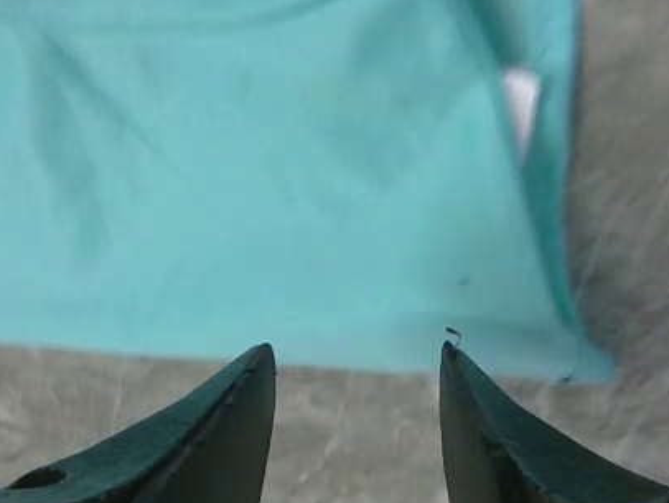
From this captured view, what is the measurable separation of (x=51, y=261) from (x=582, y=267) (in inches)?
7.62

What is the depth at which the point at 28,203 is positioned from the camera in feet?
0.796

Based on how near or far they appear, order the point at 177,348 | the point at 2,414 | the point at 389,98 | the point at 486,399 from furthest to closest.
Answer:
the point at 2,414 > the point at 177,348 > the point at 389,98 > the point at 486,399

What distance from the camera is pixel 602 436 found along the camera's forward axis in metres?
0.197

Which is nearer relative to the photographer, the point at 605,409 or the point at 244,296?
the point at 605,409

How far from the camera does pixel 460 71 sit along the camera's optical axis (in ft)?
0.592

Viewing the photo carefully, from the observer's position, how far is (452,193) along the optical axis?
0.626ft

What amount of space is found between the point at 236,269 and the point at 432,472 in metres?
0.099

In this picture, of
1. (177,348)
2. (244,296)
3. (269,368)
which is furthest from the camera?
(177,348)

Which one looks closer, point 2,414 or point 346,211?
point 346,211

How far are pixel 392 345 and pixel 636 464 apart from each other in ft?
0.281

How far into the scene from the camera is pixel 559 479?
7.2 centimetres

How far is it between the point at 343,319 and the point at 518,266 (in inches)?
2.37

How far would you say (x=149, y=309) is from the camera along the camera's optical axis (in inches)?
9.84

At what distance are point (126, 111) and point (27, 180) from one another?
0.145 ft

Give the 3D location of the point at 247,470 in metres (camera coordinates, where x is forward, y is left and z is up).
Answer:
(0.120, 0.016, -0.041)

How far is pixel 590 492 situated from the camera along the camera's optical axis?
6.6 cm

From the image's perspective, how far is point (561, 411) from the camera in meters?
0.200

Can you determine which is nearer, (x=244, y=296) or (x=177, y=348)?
(x=244, y=296)

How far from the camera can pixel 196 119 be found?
0.726ft

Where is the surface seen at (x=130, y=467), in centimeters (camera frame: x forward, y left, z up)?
(8.1, 2.5, -2.7)

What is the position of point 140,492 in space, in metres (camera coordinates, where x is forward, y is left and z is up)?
(0.071, 0.021, -0.026)

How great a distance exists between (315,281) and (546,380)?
8.0cm
